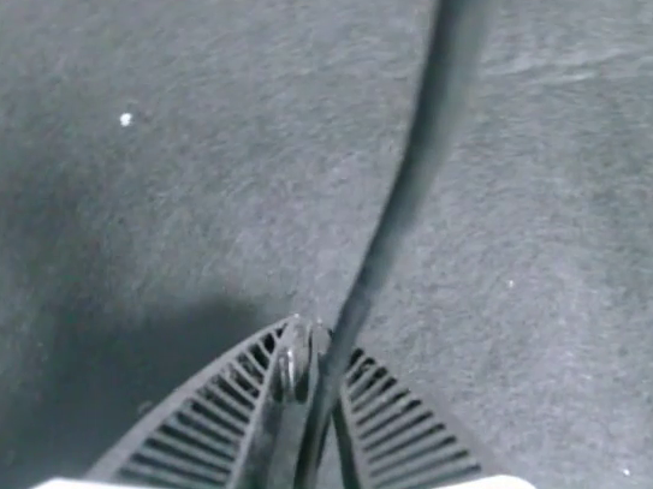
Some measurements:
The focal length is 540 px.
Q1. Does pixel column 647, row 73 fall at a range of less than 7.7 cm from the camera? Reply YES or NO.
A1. NO

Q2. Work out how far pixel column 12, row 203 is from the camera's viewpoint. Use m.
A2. Approximately 0.179 m.

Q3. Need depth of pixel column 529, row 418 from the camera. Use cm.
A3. 15.0 cm or so.

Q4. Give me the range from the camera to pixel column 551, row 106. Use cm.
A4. 18.5 cm, roughly.

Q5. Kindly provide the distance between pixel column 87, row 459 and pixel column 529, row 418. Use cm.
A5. Looks like 12.3 cm.

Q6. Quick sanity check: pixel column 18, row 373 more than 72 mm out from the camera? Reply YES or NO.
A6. YES

